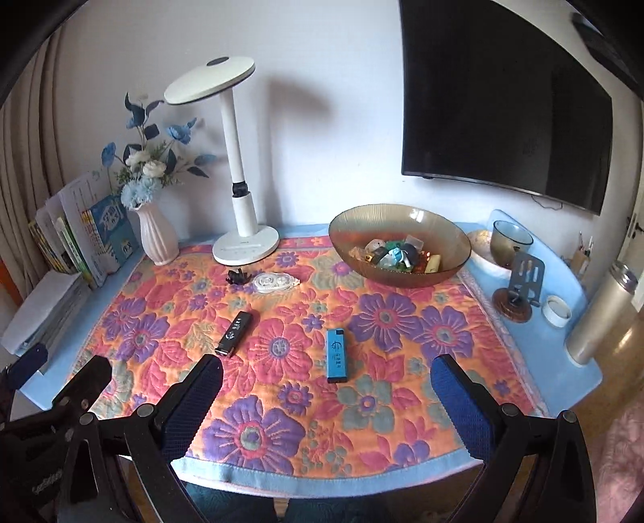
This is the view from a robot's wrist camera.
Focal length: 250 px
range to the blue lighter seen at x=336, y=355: 304 mm
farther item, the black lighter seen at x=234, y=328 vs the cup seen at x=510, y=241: the cup
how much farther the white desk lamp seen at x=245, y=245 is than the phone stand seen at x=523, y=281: 203 mm
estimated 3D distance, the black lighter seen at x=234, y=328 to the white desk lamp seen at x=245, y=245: 243 mm
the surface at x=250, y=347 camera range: 333 mm
